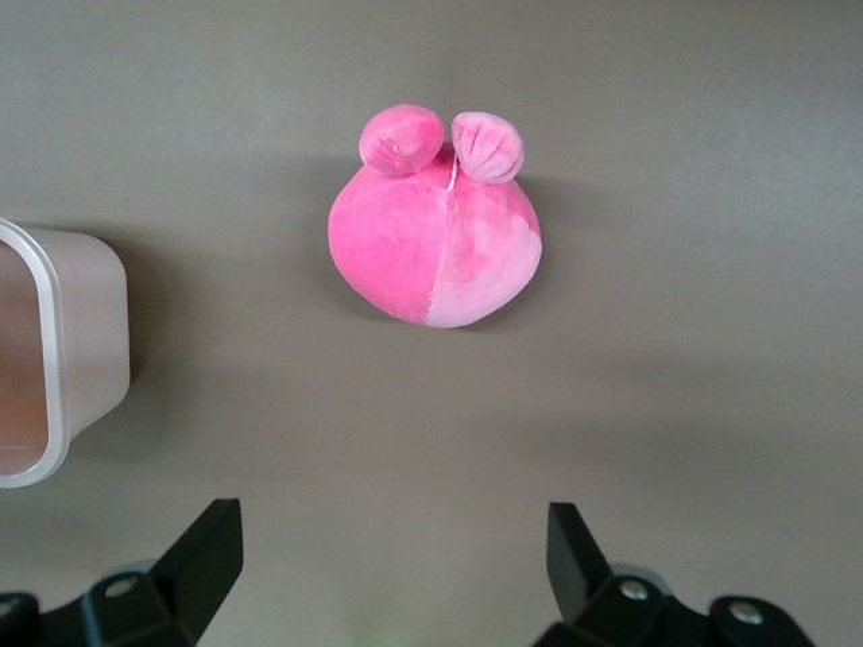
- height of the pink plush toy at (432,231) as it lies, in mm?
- I'd say 180mm.
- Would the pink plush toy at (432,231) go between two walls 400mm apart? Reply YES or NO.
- YES.
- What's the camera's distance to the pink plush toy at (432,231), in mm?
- That's 390mm.
